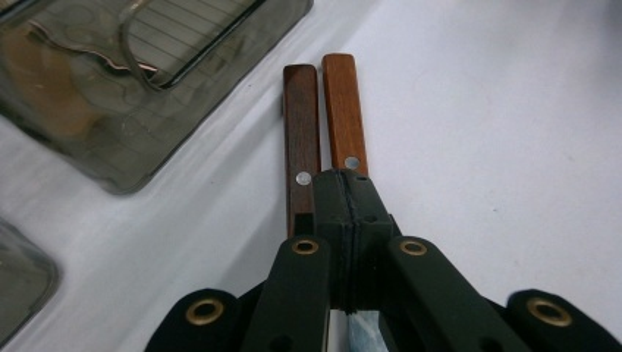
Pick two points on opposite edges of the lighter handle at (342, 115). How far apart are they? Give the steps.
Real size ≈ 1.5 cm
Endpoints: (327, 117), (360, 113)
Apparent size = sqrt((360 - 327)^2 + (117 - 113)^2) = 33 px
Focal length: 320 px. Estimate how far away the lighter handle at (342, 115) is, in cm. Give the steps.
Distance = focal length * real size / apparent size = 320 * 1.5 / 33 = 14.5 cm
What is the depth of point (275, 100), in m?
0.156
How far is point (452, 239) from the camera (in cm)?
12.9
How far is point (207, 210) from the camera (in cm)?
13.1
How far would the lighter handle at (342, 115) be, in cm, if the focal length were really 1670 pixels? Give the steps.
Distance = focal length * real size / apparent size = 1670 * 1.5 / 33 = 75.9 cm
